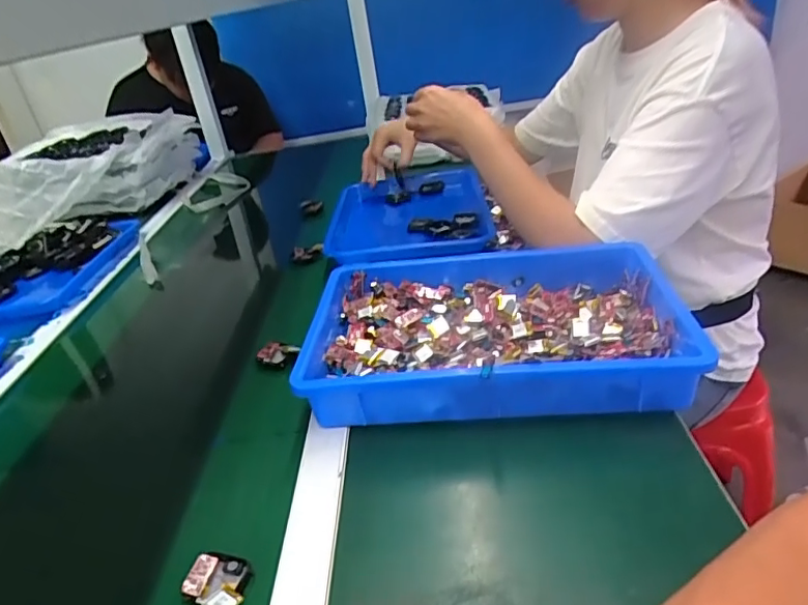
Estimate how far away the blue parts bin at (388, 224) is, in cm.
99.3
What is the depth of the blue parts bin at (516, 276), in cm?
62.7
